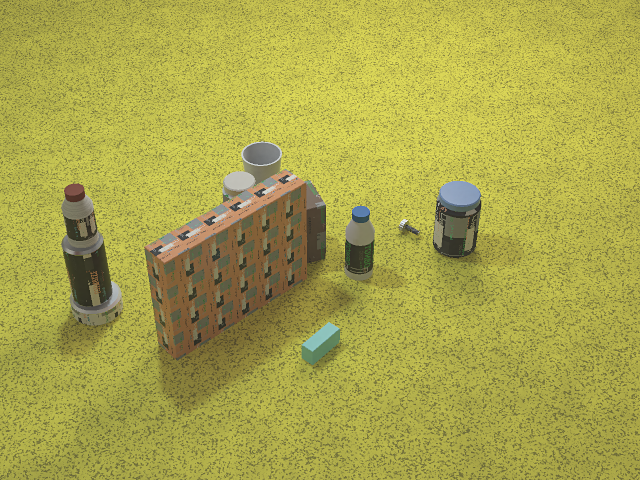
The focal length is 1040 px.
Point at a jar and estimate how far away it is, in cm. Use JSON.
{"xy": [457, 219], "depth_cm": 178.5}
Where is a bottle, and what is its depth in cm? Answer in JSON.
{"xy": [79, 217], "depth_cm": 159.3}
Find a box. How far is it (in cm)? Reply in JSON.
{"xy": [228, 263], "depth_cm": 163.2}
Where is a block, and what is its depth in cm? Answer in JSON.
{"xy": [320, 343], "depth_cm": 165.0}
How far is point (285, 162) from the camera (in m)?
2.06
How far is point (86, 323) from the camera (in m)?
1.72
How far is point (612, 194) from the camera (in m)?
1.99
